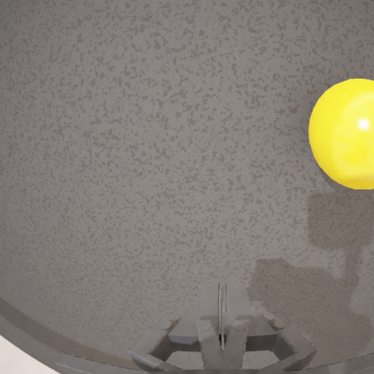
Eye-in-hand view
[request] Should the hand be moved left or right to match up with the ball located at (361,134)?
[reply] right
